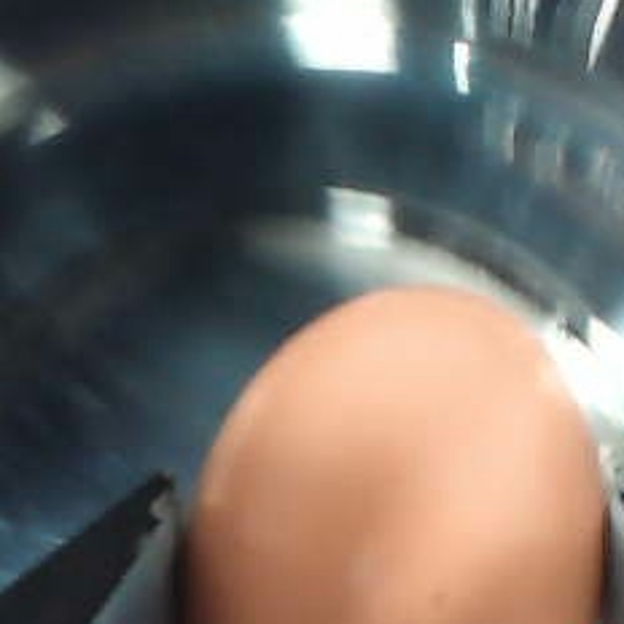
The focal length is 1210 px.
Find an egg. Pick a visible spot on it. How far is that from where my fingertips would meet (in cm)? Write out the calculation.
Where the fingertips would meet: at (405, 504), depth ≈ 13.4 cm
Egg: at (394, 568), depth ≈ 10.4 cm
Ahead = object depth - fingertip depth = 10.4 - 13.4 = -3.0 cm
Right of the fingertips ≈ -0.1 cm
Down from the fingertips ≈ 0.0 cm
Distance = √(ahead² + right² + down²) = √((-3.0)² + (-0.1)² + 0.0²) = 3.0 cm
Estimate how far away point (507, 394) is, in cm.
11.5
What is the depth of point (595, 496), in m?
0.12
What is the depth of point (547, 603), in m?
0.11
